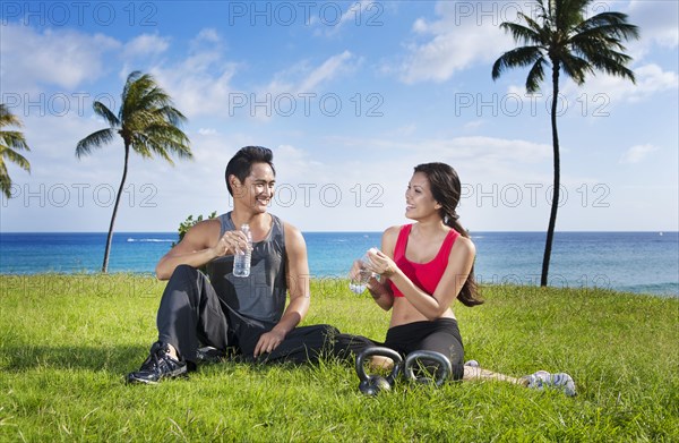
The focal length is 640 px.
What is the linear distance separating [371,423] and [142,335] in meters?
4.17

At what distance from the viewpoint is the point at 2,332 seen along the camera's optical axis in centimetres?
702

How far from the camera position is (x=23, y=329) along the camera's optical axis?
24.2ft

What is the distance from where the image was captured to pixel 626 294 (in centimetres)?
1466

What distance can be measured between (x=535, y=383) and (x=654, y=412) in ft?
2.78

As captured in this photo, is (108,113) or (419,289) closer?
(419,289)

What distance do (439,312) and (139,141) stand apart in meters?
25.7

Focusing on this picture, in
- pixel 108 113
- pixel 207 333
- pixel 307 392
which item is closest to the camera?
pixel 307 392

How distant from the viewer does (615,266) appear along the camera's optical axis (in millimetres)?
79562

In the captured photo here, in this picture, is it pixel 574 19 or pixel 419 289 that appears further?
pixel 574 19

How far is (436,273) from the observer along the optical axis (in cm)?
520

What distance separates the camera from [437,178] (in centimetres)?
509

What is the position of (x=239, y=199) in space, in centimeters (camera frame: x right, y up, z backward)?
(-88, 19, -564)

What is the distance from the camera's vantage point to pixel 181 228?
49.9ft

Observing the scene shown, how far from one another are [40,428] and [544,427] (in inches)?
117

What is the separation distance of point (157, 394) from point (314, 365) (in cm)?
136

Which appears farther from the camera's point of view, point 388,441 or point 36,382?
point 36,382

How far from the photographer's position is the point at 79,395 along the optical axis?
4.43m

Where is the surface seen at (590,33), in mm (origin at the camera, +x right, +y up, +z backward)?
(7928, 5942, -20344)

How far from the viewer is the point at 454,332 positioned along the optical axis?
16.7 feet

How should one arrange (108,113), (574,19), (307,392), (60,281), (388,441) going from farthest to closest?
1. (108,113)
2. (574,19)
3. (60,281)
4. (307,392)
5. (388,441)

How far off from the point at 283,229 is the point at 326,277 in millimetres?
9463

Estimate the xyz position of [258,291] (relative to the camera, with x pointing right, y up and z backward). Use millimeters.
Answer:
(-717, -622, -5703)
